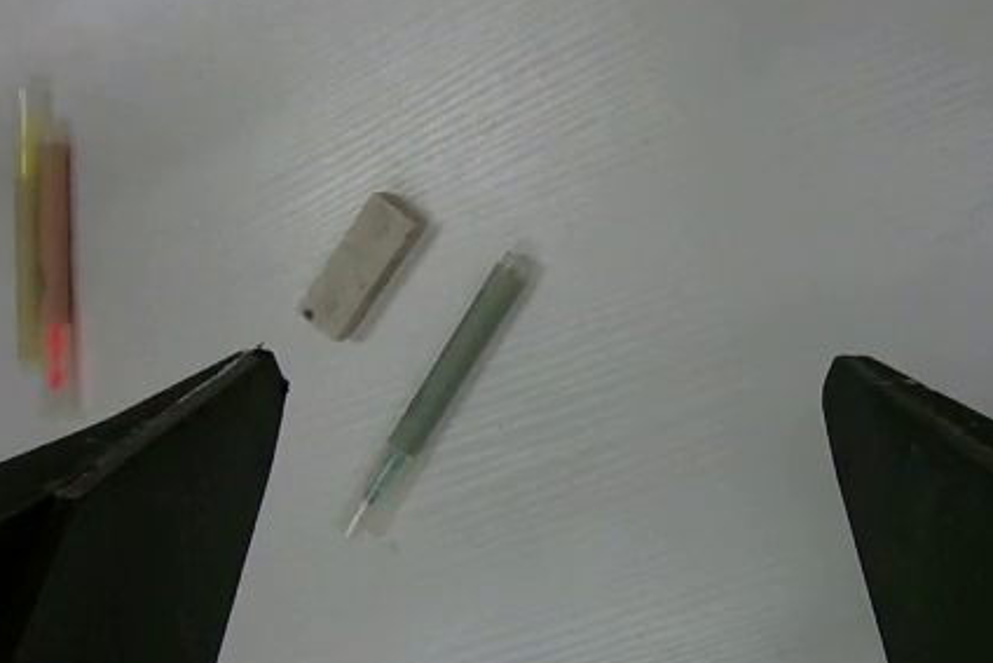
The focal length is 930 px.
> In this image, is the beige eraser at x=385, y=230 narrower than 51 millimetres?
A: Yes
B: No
A: Yes
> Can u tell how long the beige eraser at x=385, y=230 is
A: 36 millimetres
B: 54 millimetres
B: 54 millimetres
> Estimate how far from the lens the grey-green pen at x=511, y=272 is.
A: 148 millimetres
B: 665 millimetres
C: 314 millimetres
C: 314 millimetres
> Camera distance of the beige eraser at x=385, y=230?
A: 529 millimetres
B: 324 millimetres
B: 324 millimetres
